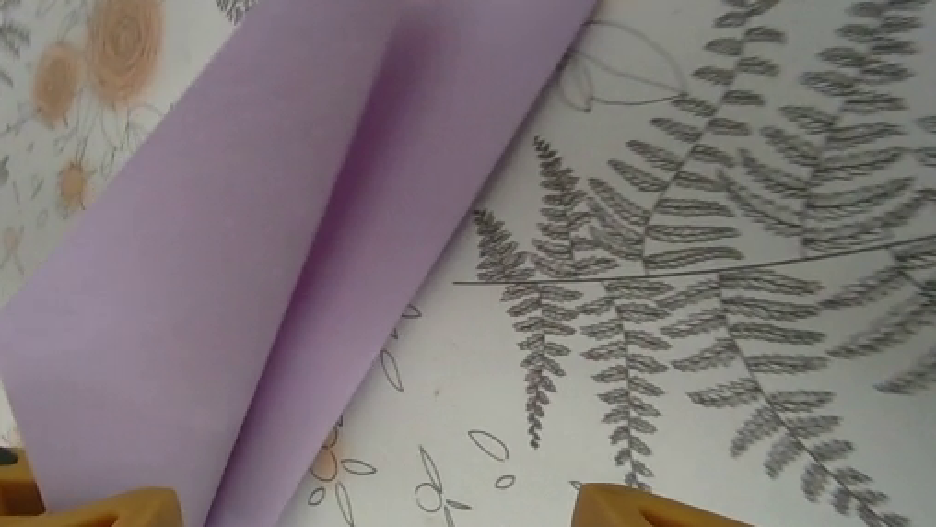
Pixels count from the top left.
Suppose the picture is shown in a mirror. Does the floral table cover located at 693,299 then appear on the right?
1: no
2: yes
1

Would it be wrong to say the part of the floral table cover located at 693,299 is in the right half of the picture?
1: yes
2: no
2

